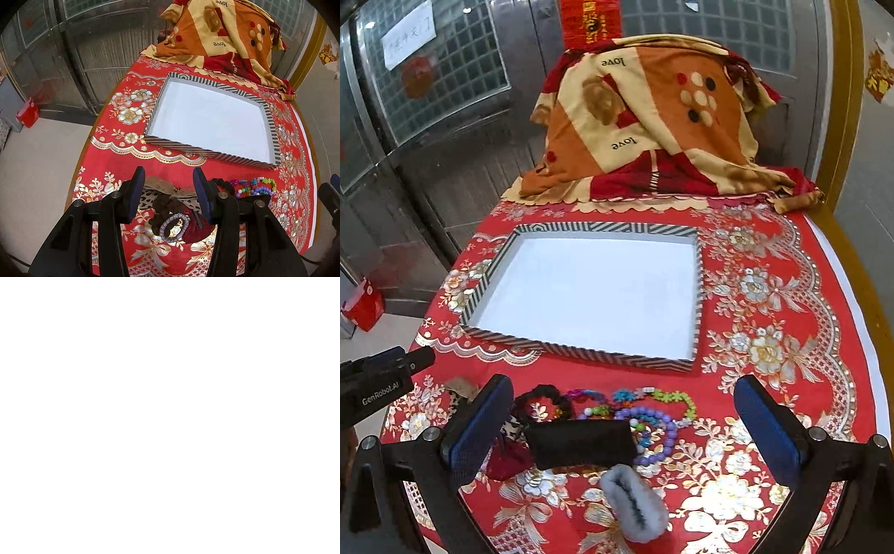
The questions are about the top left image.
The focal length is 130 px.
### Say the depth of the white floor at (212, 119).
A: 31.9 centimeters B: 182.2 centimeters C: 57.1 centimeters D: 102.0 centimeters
A

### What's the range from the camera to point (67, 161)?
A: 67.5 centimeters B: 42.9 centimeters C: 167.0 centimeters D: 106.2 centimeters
D

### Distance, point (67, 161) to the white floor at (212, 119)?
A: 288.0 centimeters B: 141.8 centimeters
B

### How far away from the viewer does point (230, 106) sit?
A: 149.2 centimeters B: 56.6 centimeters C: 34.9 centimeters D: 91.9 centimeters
C

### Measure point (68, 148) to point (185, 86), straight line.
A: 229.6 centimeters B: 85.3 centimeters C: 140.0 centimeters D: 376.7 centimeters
C

